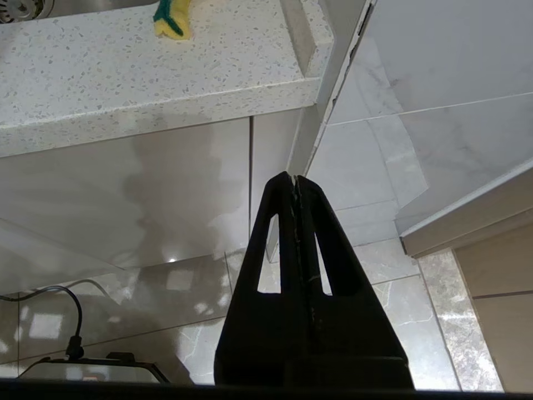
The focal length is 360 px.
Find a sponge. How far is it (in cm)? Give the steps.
Pixel: (172, 20)
Opposite edges: (153, 20), (188, 20)
Size in the image = 188 − 153 = 35 px
Physical size ≈ 2.8 cm
Depth = focal length × physical size ÷ size in the image = 360 × 2.8 ÷ 35 = 28.8 cm
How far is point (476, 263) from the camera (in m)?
1.031
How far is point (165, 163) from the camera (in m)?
0.424
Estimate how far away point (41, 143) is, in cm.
30.0
